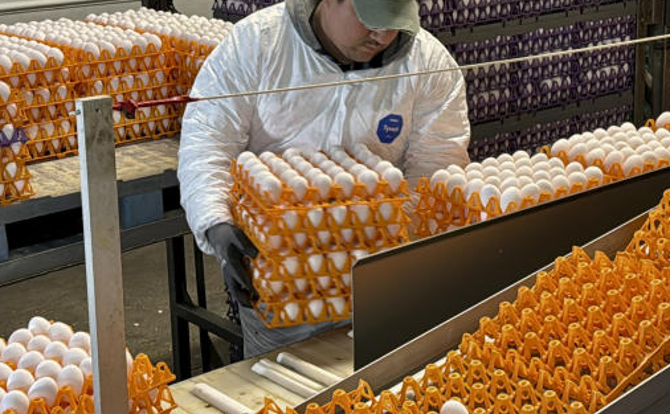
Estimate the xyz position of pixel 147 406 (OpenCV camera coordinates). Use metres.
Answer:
(-0.37, 0.40, 2.23)

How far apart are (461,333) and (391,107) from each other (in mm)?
1333

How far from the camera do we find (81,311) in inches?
266

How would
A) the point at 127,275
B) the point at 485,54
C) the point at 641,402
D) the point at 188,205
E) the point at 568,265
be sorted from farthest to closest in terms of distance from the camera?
the point at 127,275
the point at 485,54
the point at 188,205
the point at 568,265
the point at 641,402

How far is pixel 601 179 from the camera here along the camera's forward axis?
3.30 meters

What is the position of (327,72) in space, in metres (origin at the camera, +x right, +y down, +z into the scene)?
(-0.02, -0.45, 3.69)

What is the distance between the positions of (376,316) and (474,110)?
313 cm

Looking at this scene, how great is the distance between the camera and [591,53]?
6085 mm

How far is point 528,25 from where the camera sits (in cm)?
574

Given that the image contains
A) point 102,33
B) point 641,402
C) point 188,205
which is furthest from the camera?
point 102,33

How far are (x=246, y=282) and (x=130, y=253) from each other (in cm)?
481

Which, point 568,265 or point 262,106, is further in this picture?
point 262,106

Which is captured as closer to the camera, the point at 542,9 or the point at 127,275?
the point at 542,9

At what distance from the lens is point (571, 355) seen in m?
2.31

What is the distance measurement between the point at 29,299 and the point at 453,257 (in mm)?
4775

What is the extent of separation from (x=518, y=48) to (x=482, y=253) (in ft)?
10.4

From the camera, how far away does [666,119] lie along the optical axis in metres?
3.81

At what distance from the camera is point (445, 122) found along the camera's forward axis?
3829 millimetres

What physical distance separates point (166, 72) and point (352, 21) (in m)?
1.36

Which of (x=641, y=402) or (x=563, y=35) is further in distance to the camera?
(x=563, y=35)

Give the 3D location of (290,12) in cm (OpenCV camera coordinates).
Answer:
(-15, -65, 369)

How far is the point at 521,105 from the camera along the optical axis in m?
5.88

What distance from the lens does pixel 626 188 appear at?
317cm
